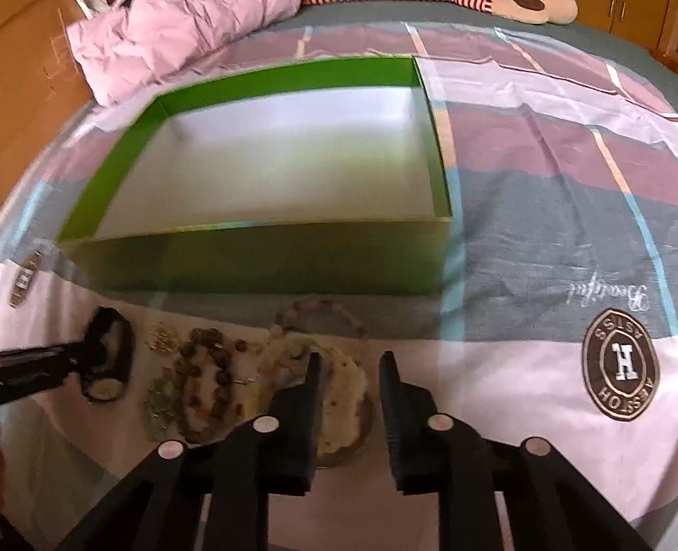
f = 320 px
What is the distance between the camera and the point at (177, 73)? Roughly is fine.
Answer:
504 mm
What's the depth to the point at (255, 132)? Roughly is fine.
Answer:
317 mm
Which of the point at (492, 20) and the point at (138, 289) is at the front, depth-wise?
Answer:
the point at (138, 289)
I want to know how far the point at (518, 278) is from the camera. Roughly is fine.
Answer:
196 mm
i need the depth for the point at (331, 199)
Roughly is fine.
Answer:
250 mm
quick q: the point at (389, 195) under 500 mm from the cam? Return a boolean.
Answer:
true
